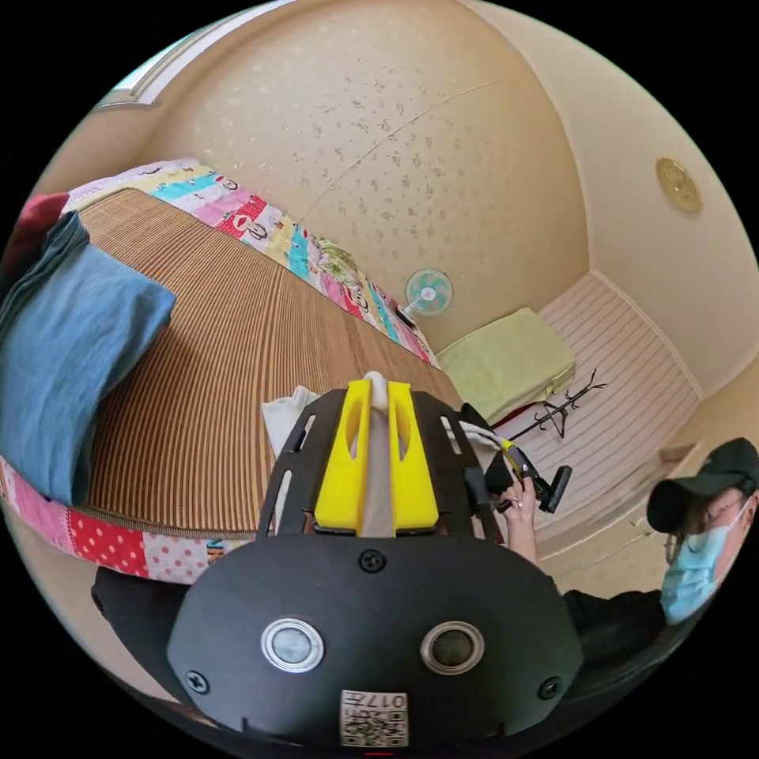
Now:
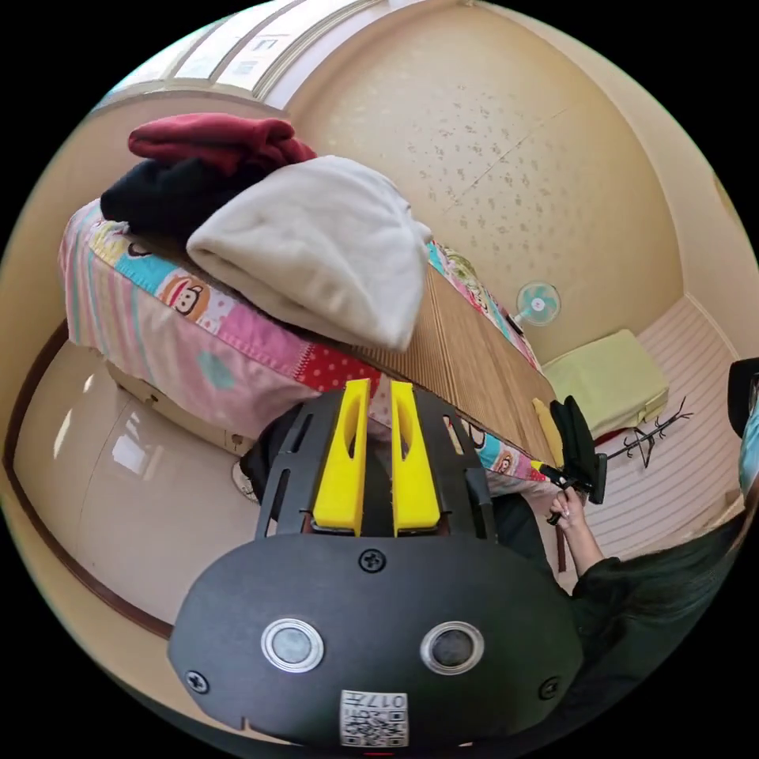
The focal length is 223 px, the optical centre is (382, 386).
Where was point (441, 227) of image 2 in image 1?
[315, 215]
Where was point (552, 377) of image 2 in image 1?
[450, 363]
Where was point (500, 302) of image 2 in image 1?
[388, 293]
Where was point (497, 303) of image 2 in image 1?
[384, 294]
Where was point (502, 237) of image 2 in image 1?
[386, 223]
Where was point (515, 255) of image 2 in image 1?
[401, 242]
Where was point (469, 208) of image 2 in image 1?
[348, 193]
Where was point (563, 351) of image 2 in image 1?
[460, 335]
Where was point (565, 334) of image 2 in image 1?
[461, 318]
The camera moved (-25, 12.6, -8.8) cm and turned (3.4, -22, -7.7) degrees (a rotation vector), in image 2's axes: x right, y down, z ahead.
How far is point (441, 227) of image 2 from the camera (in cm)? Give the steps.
Match in image 1: (315, 215)
Lens distortion: too large to triangulate
Depth ≈ 141.5 cm
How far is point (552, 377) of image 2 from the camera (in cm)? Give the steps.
Match in image 1: (450, 363)
Lens distortion: too large to triangulate
Depth ≈ 217.0 cm
